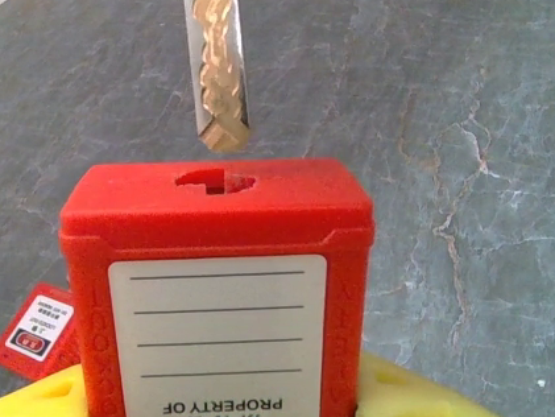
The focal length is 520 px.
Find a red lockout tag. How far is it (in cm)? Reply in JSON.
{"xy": [219, 272], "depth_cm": 6.5}
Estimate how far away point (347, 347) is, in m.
0.069
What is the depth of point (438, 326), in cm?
22.8
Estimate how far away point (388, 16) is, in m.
0.387
